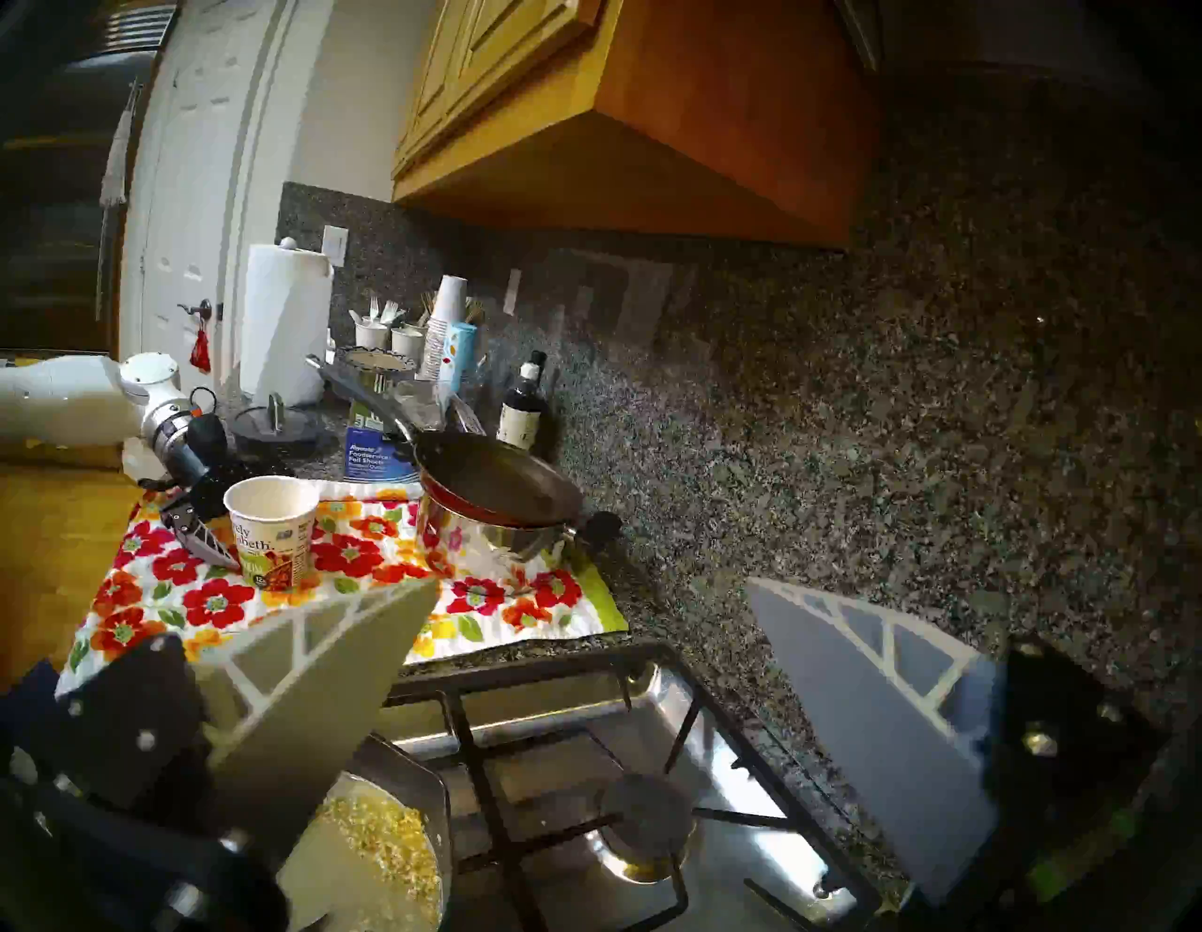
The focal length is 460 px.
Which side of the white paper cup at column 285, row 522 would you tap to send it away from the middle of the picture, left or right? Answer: right
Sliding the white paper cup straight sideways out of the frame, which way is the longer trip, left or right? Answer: right
